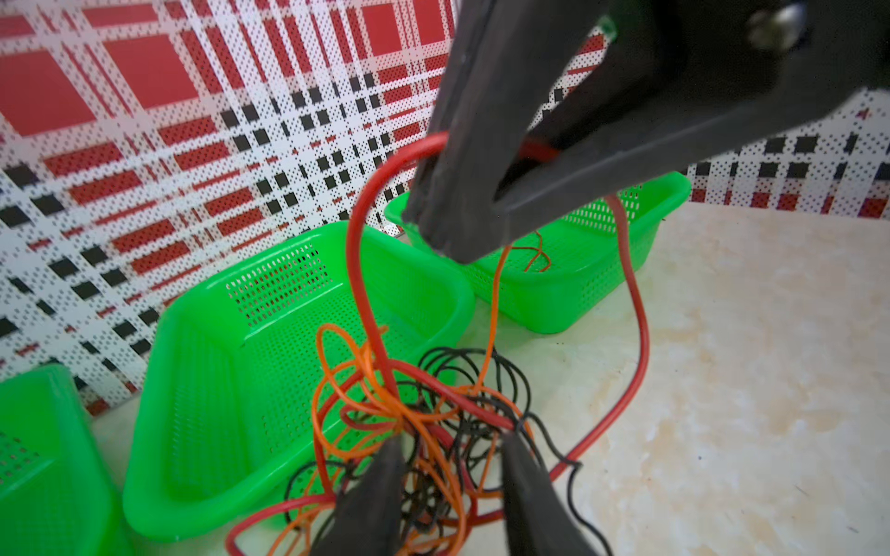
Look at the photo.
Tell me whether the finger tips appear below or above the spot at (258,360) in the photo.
In the photo, the finger tips are below the spot at (258,360).
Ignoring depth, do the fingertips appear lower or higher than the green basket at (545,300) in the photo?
In the photo, the fingertips appear lower than the green basket at (545,300).
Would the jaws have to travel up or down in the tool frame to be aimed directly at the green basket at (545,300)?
In the gripper frame, the vertical direction toward the green basket at (545,300) is down.
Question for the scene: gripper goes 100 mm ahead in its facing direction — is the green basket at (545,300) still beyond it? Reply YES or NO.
YES
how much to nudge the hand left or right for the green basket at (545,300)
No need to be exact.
The arm's lateral step to align the jaws with the green basket at (545,300) is 9 cm right.
